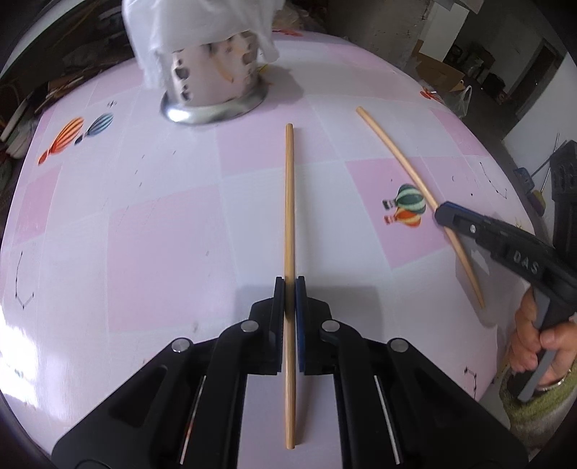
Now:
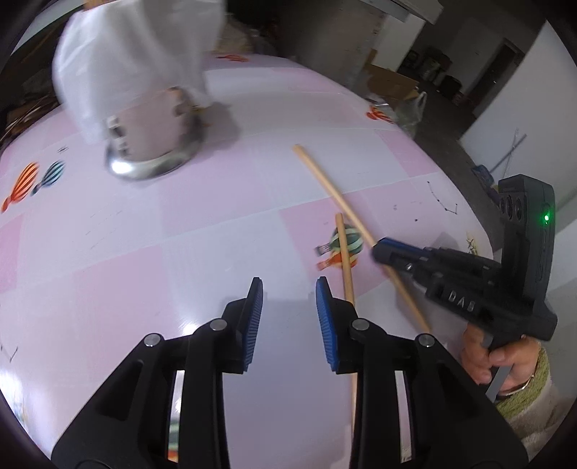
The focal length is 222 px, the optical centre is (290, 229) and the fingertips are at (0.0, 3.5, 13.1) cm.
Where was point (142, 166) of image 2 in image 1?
[201, 113]
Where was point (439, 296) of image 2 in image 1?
[504, 256]
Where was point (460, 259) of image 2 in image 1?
[517, 230]
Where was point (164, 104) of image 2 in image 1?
[233, 49]
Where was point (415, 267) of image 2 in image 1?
[479, 229]
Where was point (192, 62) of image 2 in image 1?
[265, 12]
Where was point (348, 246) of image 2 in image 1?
[411, 206]
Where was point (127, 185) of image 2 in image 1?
[183, 130]
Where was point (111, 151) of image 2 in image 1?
[168, 99]
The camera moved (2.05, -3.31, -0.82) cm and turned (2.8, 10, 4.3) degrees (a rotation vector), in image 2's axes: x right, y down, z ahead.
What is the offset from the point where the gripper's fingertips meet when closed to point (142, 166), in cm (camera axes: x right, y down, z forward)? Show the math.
In image 1: (201, 113)
Lens distortion: too large to triangulate
Depth by eye ≈ 16.6 cm
Right of the camera ≈ -13.6 cm
Down from the camera ≈ -5.8 cm
From the fingertips = (right, down, depth) − fingertips = (-13.6, -5.8, 16.6) − (0.0, 3.5, 13.1) = (-13.6, -9.3, 3.5) cm
Between the fingers? no
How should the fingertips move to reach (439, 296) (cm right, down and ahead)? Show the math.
In image 1: (504, 256)
Lens distortion: too large to triangulate
Depth by eye ≈ 11.7 cm
Right of the camera ≈ 9.8 cm
Down from the camera ≈ 4.4 cm
From the fingertips = (right, down, depth) − fingertips = (9.8, 4.4, 11.7) − (0.0, 3.5, 13.1) = (9.8, 0.9, -1.4) cm
Between the fingers? no
